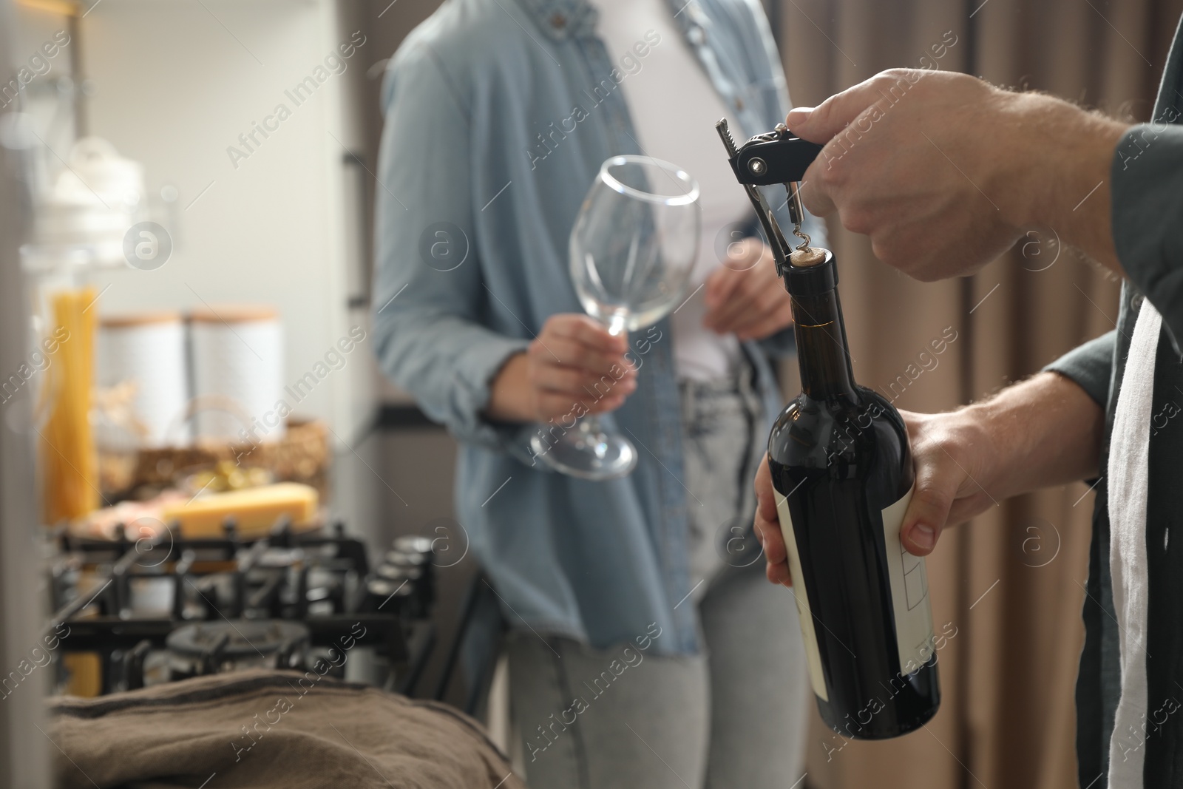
I'd like to know which is nearer the camera: the wine glass near (x=625, y=286) or the wine bottle near (x=849, y=528). Answer: The wine bottle
Compute the depth of the metal corkscrew lever near (x=769, y=171) in camera coordinates. Roughly is fine. Say it as you would aloud. Answer: Seventy-four centimetres
Is the gas stove near (x=236, y=609) farther from the camera than the spot at (x=908, y=538), or is it the other way around? Answer: The gas stove near (x=236, y=609)
Would you say the spot at (x=786, y=438) or the spot at (x=721, y=387) is farther from the camera? Answer: The spot at (x=721, y=387)
how far away is the spot at (x=1036, y=66) from the camera in this shot
Roughly is fine. Say it as you would aloud. Answer: One hundred thirteen centimetres
So how far is the wine bottle near (x=849, y=528) from the metal corkscrew lever near (x=769, y=171)? Roughly is fine. Say it as you would aloud. Answer: Twenty centimetres
I'm wondering how far the wine glass near (x=625, y=286) is from the gas stove near (x=236, y=609). Roughly is fine. Say it as you would aloud. Answer: Forty-three centimetres
